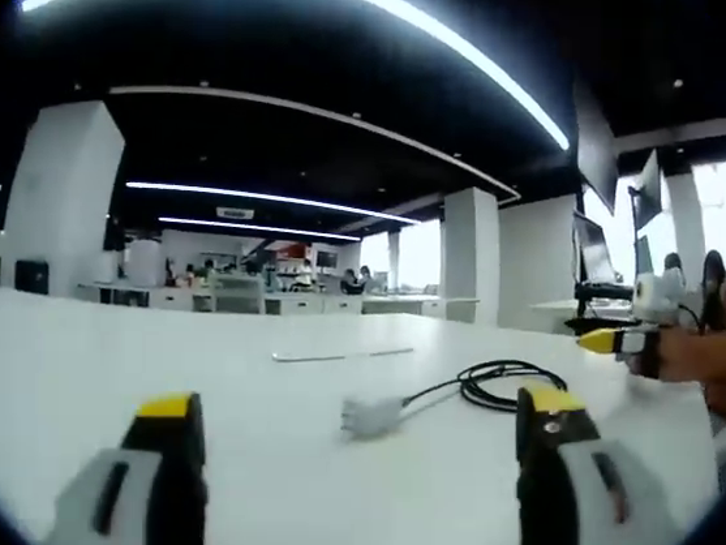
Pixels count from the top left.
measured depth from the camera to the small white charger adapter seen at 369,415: 0.22 metres.
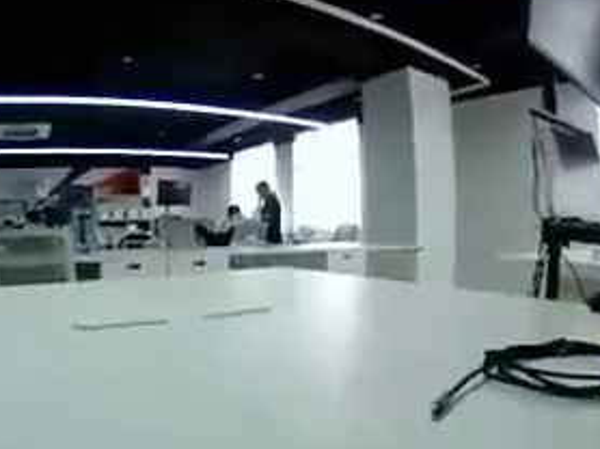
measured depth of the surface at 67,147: 5.79 metres.
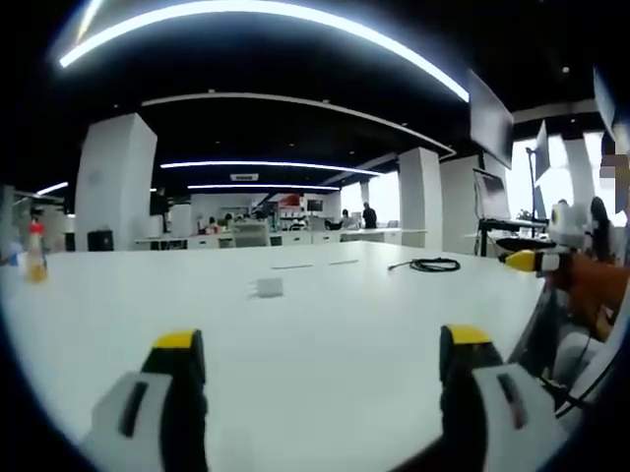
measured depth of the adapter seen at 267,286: 0.36 metres.
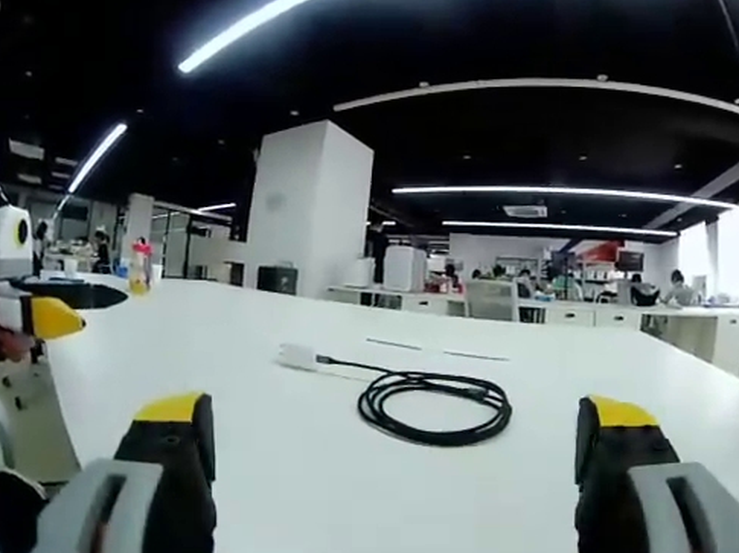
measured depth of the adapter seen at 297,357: 0.43 metres.
